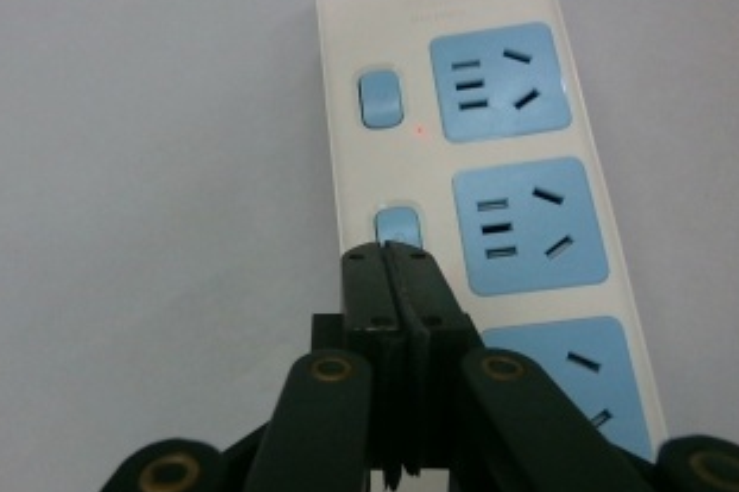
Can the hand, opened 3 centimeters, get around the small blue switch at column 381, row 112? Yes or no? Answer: Yes.
